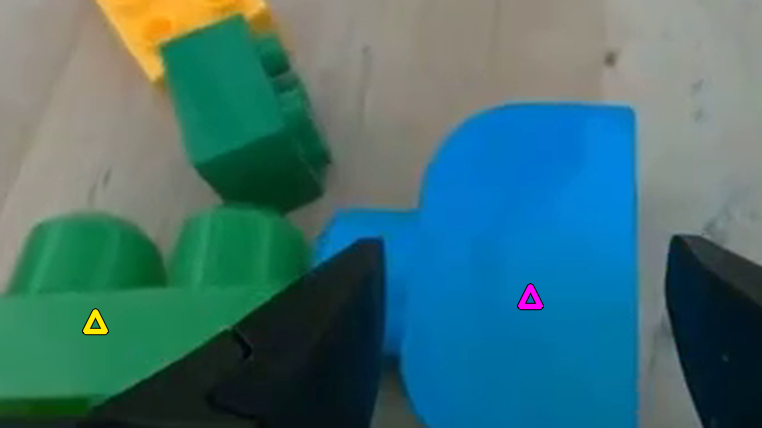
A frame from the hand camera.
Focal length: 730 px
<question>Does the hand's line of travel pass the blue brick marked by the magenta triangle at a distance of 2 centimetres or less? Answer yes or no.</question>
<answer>yes</answer>
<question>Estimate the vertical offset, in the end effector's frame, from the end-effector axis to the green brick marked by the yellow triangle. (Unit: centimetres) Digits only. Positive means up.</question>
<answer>-1.6</answer>
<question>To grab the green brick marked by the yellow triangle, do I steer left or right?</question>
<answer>left</answer>
